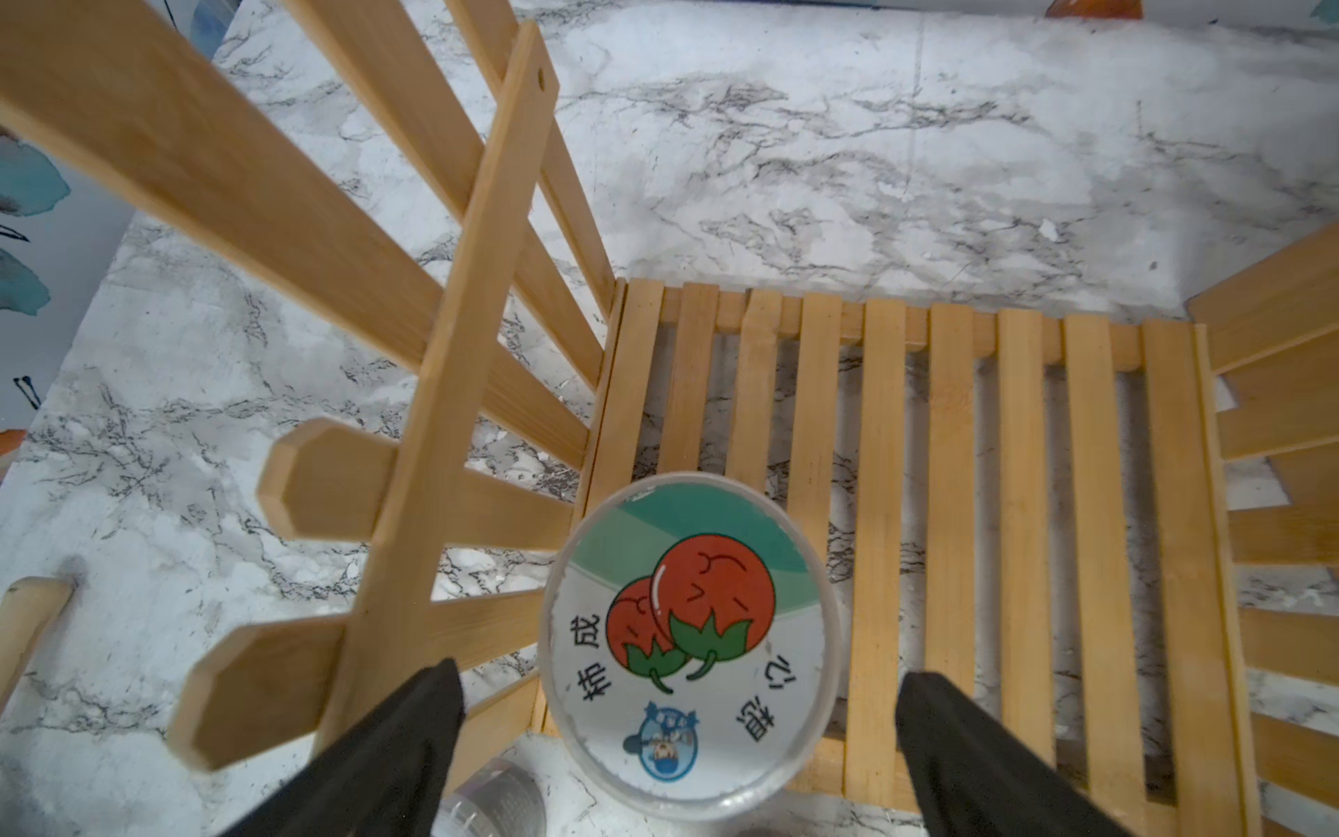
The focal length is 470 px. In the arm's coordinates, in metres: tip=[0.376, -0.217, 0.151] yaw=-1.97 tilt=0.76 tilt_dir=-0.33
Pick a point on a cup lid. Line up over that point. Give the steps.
Cup lid: pixel (690, 629)
Going straight down, the gripper lands at: (684, 661)
Gap right in the image: about 0.002 m
Gap up in the image: about 0.007 m
Image right, in the arm's axes = (cos(yaw), sin(yaw)) = (cos(-1.97), sin(-1.97)) = (-0.389, -0.921)
Image up, in the arm's axes = (-sin(yaw), cos(yaw)) = (0.921, -0.389)
Move = gap right * image right + gap up * image up = 0.002 * (-0.389, -0.921) + 0.007 * (0.921, -0.389) = (0.006, -0.005) m
New position = tip + move = (0.376, -0.217) + (0.006, -0.005) = (0.382, -0.222) m
Distance to move = sqrt(0.006^2 + (-0.005)^2) = 0.008 m
Lined up already (within 0.02 m)? 0.008 < 0.02, so yes
